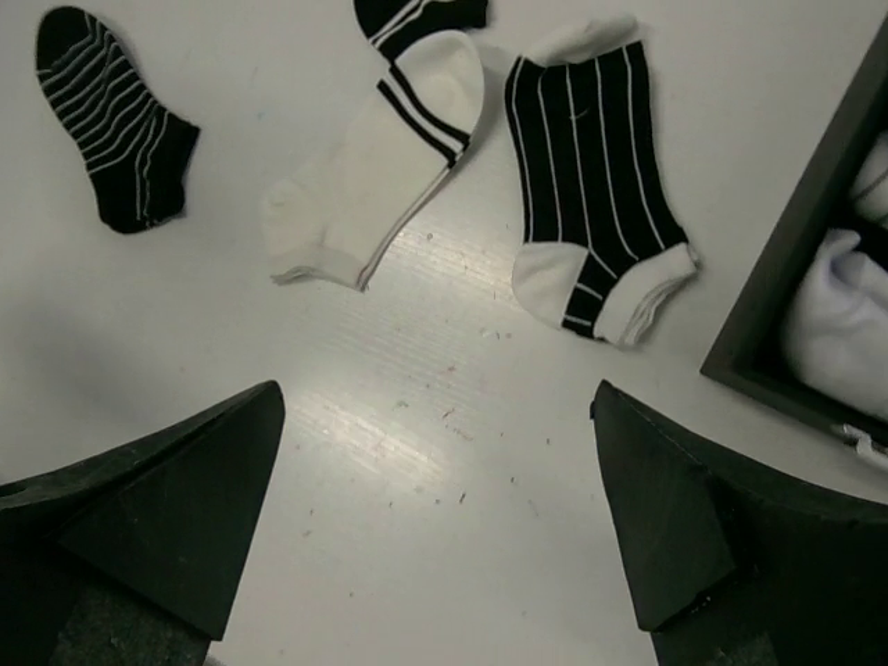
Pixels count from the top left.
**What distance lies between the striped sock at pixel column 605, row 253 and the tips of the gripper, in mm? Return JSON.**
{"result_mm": 198}

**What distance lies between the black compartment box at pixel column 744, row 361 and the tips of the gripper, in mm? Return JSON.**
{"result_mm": 155}

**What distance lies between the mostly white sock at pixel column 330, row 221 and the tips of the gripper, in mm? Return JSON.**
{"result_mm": 249}

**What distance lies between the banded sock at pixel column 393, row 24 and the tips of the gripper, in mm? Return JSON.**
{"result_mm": 314}

